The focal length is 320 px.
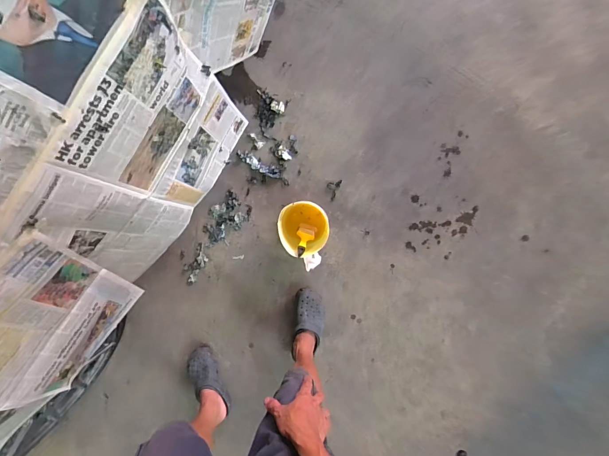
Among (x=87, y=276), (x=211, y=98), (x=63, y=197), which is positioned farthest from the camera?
(x=211, y=98)

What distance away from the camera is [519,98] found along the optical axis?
107.5 centimetres

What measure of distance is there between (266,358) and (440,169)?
91.5cm

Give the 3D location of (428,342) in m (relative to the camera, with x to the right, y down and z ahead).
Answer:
(0.455, 0.421, 1.181)

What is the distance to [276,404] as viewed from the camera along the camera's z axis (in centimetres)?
65.0

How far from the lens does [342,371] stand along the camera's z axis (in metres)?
1.20

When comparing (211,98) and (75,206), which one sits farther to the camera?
(211,98)

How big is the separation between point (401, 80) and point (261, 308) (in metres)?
0.93

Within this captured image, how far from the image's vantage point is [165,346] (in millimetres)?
1193

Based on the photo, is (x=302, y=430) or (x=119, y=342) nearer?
(x=302, y=430)

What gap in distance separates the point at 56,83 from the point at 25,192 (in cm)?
16.8

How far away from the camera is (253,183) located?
44.64 inches

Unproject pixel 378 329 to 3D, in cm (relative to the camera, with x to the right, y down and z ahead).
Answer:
(26.9, 36.7, 117.0)

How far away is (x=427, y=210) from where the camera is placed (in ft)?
3.68

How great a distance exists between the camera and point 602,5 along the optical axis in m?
1.10

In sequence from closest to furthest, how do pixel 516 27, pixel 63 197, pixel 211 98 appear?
pixel 63 197 < pixel 211 98 < pixel 516 27

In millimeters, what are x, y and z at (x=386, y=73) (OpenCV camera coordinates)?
(272, -513, 1073)

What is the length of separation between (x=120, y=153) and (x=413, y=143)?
89.4cm

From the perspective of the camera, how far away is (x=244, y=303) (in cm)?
118.3

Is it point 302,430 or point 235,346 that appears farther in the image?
point 235,346

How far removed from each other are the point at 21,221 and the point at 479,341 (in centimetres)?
131.3

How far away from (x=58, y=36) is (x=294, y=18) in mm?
855

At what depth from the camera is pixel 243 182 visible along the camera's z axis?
44.73 inches
